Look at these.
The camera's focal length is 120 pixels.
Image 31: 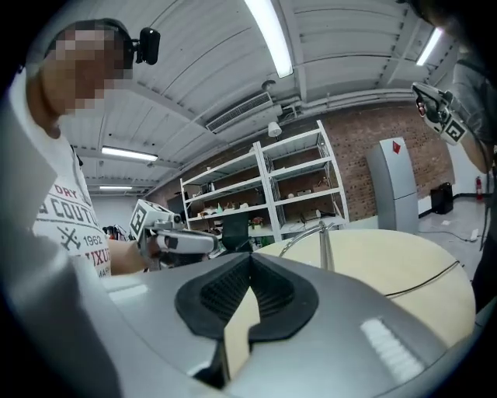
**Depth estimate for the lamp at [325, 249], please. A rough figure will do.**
0.2 m

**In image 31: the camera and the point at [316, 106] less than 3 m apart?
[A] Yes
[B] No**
[A]

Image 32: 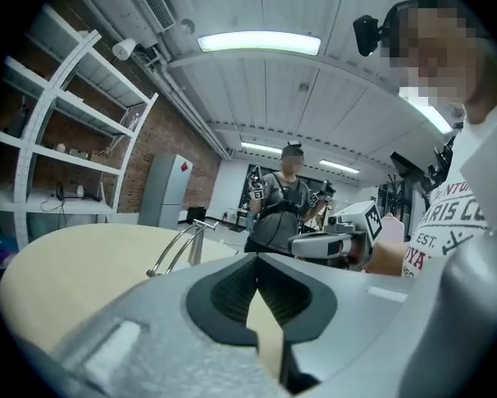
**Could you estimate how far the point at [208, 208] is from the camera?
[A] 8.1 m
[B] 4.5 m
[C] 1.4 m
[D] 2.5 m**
[B]

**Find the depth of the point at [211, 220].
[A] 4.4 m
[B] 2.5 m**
[A]

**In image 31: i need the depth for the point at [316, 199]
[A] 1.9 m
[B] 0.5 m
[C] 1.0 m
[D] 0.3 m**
[A]

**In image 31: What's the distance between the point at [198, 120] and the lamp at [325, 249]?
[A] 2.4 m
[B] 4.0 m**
[A]

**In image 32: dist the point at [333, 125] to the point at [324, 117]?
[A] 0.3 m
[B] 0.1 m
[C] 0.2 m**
[A]

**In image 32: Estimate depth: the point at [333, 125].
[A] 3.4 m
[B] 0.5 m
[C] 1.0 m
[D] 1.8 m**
[D]

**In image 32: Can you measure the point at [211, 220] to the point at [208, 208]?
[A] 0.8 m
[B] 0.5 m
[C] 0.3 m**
[B]

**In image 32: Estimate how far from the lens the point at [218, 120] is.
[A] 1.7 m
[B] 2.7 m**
[B]

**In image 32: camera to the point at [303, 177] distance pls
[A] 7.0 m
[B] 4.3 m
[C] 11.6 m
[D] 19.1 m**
[B]

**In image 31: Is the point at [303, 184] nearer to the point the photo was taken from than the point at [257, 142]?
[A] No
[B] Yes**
[A]

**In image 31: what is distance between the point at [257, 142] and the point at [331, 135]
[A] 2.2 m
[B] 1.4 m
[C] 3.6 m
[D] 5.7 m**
[B]

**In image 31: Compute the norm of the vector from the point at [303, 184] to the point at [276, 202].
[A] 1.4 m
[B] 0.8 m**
[B]

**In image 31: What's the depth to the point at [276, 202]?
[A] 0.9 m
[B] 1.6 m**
[B]

